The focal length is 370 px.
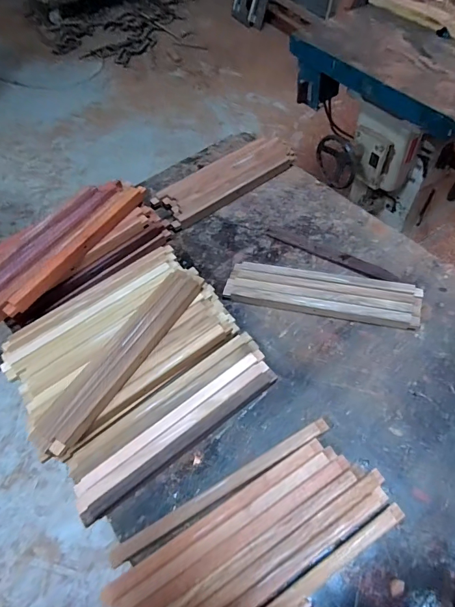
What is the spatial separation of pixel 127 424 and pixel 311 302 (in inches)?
15.30

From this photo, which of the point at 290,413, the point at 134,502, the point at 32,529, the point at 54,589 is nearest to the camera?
the point at 134,502

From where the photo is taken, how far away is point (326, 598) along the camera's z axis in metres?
0.486

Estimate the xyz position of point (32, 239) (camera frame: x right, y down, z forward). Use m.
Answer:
(-0.377, -0.123, 0.723)

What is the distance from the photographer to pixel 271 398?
64.0cm

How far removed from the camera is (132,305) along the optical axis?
69.1cm

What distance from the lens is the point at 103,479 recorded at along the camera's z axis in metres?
0.567

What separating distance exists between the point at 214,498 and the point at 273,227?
0.569m

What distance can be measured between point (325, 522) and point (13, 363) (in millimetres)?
555

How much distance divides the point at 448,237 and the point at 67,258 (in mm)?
1607

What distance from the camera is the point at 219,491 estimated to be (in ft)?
1.798

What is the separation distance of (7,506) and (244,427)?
1076 mm

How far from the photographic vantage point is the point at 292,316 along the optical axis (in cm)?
72.6

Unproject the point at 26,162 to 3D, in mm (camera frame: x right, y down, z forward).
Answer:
(-1279, -899, 2383)

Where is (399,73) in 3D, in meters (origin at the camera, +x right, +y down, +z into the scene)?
(0.456, -0.609, 0.994)

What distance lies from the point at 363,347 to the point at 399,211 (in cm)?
103.0

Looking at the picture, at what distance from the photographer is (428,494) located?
543 mm

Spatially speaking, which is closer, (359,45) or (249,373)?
(249,373)

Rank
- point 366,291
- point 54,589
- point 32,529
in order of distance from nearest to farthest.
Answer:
1. point 366,291
2. point 54,589
3. point 32,529

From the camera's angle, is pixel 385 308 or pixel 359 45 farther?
pixel 359 45

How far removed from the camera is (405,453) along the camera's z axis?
0.577 meters

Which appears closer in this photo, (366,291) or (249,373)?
(249,373)

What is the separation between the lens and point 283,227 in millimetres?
860
